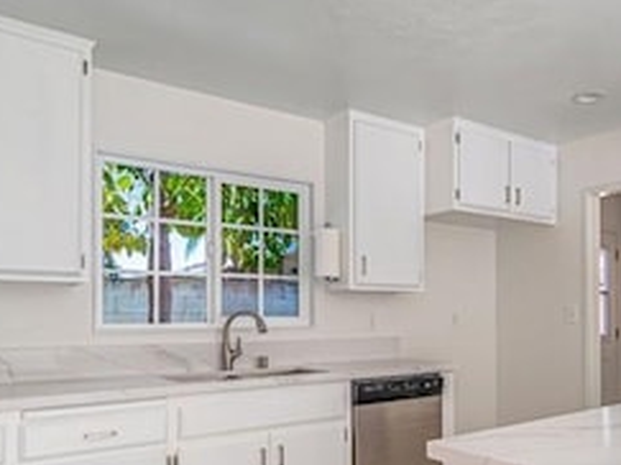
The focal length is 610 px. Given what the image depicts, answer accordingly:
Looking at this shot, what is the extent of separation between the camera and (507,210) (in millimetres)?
3731

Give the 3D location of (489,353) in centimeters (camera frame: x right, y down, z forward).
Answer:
(138, 92, 434)

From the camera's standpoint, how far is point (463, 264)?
4.32 meters

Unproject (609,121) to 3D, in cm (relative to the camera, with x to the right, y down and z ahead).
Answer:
(183, -68, 345)

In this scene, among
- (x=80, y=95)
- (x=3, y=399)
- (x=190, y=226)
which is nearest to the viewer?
(x=3, y=399)

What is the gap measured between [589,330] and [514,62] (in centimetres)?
188

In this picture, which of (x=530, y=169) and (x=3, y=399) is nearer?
(x=3, y=399)

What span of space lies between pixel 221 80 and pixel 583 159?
2.29 meters

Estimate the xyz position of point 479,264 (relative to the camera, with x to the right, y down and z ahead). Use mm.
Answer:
(1302, 246, 4394)

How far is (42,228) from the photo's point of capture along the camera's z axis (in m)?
2.74

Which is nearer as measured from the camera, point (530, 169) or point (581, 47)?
point (581, 47)

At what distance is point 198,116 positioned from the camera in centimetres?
350

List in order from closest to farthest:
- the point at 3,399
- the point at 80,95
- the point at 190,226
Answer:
the point at 3,399 → the point at 80,95 → the point at 190,226

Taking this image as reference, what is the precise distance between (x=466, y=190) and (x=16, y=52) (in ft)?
7.36

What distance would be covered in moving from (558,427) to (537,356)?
283 cm

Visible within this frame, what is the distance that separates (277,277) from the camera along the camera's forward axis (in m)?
3.65

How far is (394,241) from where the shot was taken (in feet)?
11.9

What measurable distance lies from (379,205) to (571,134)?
136 cm

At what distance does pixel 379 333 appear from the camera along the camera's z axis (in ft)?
12.7

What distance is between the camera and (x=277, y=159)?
12.1ft

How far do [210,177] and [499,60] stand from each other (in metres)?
1.66

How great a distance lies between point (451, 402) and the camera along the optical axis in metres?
3.41
